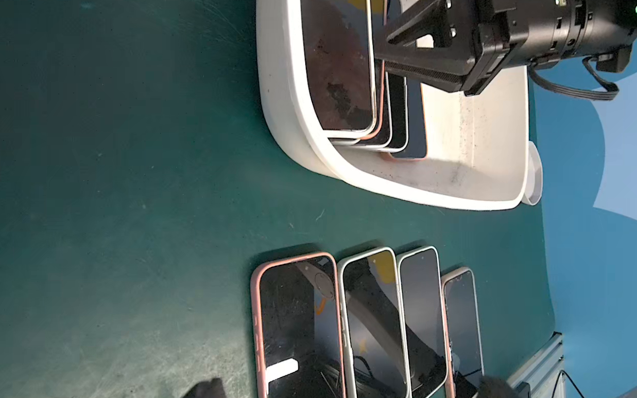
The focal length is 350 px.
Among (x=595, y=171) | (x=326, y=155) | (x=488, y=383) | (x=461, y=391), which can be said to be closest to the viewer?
(x=488, y=383)

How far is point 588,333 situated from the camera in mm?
631

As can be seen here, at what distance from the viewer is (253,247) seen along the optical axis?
256 millimetres

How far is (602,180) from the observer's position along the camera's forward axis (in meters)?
0.595

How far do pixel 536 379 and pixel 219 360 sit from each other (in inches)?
22.71

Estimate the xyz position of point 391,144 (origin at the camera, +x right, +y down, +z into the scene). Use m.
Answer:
(0.075, -0.050, 0.337)

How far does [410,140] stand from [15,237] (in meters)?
0.312

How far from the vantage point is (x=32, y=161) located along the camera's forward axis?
0.184 metres

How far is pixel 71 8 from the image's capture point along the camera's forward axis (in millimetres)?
195

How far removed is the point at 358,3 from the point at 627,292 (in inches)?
27.48

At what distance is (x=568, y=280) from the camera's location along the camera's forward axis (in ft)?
2.124

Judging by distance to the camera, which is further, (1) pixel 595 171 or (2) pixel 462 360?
(1) pixel 595 171

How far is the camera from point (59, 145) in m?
0.191

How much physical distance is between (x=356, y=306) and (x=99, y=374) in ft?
0.612

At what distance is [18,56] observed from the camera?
0.182m

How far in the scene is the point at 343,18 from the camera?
0.249m

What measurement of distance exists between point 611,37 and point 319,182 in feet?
0.779

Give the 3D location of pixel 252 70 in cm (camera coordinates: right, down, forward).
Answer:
(-4.7, -8.8, 25.8)

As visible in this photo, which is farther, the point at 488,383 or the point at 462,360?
the point at 462,360

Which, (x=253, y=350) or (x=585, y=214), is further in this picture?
(x=585, y=214)

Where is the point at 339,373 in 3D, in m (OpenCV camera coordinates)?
(0.019, 0.135, 0.292)

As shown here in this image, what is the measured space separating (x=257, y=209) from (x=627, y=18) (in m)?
0.289

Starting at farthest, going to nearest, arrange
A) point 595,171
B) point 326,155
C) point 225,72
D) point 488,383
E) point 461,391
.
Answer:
point 595,171, point 461,391, point 225,72, point 326,155, point 488,383
